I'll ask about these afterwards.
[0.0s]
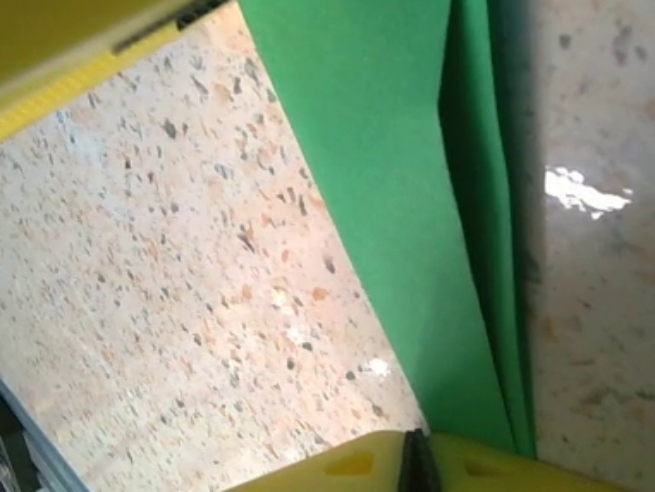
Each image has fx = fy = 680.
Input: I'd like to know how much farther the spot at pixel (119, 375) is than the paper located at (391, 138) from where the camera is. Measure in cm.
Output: 12.4
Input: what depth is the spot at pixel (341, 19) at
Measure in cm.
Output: 7.1
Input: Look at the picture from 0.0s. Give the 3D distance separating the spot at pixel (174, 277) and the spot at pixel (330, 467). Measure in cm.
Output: 7.2
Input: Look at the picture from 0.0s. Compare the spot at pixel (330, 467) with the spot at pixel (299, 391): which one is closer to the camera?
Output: spot at pixel (330, 467)
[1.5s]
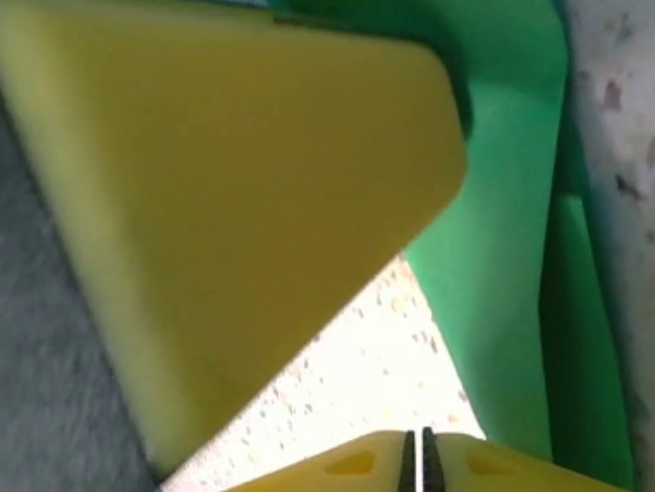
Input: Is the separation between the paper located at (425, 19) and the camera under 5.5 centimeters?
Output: No
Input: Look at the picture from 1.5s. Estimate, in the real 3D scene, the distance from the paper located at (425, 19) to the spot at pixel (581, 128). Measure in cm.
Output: 2.3
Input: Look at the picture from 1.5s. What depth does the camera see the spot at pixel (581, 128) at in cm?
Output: 7.1
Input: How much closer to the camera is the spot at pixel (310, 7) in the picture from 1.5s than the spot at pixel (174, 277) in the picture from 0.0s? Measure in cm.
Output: 4.5
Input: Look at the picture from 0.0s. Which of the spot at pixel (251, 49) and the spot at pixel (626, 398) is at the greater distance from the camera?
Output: spot at pixel (251, 49)
